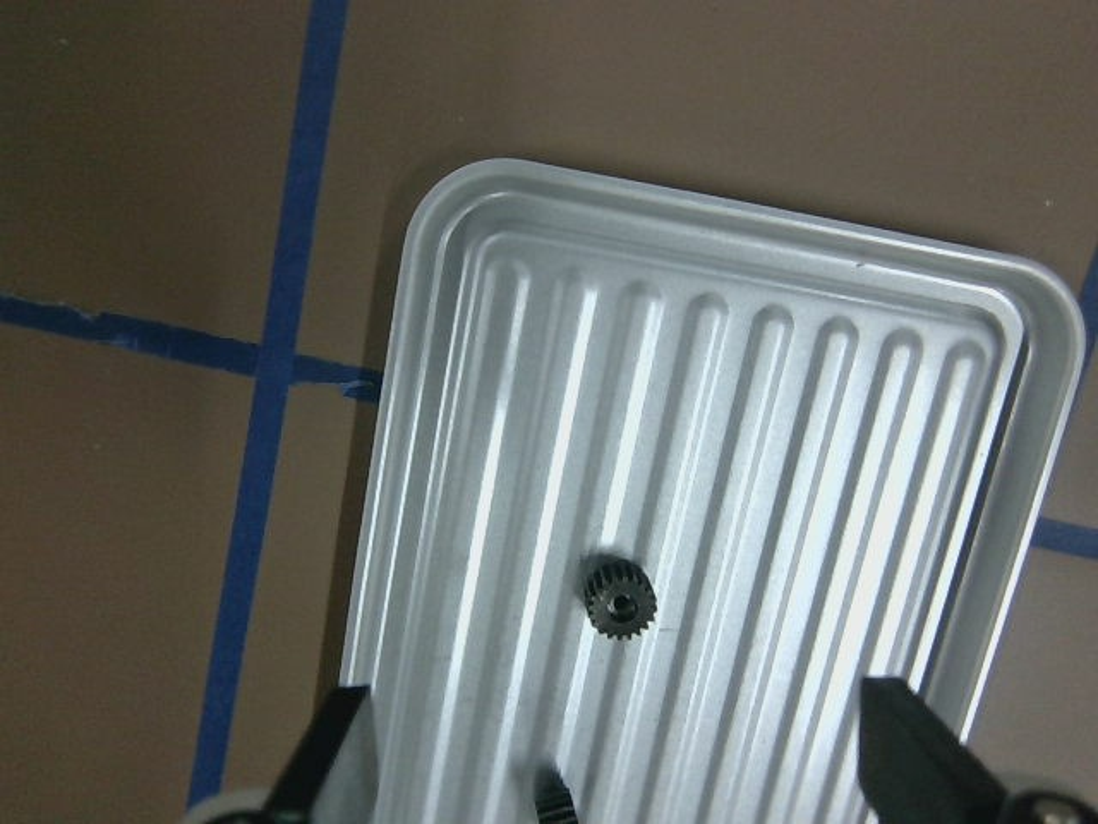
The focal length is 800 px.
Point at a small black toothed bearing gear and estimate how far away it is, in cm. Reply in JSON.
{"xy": [620, 599], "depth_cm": 24.7}
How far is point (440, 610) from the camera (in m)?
0.25
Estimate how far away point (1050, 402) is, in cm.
24.2
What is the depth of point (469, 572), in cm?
25.1
